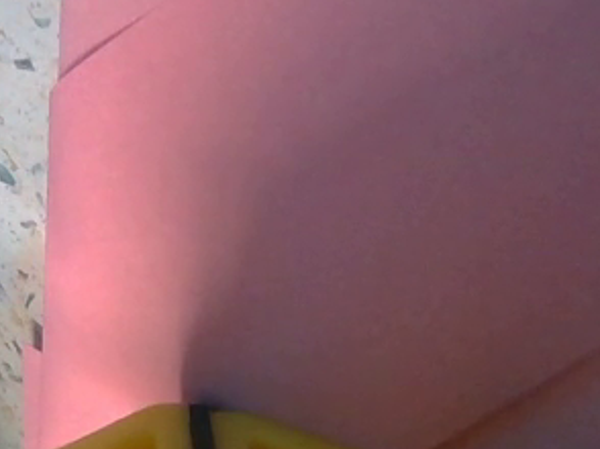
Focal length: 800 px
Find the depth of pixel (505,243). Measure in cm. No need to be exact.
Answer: 6 cm.
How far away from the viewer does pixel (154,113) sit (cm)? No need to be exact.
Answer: 8 cm.
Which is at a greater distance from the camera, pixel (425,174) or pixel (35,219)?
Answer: Pixel (35,219).
